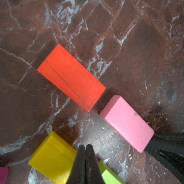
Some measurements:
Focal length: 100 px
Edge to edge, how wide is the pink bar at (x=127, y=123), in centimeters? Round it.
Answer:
That'd be about 3 cm.
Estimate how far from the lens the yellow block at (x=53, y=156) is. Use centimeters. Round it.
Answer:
That's 9 cm.
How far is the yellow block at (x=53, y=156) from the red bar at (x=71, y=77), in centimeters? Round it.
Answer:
7 cm
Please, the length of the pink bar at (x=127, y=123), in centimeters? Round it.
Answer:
It comes to about 6 cm.
